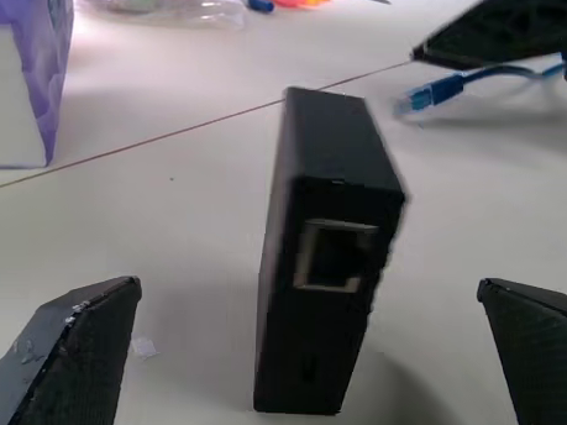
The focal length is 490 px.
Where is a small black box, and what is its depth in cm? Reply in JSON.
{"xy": [337, 198], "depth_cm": 6.9}
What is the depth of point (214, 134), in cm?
20.3
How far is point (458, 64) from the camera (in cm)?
21.1
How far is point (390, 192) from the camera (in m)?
0.068
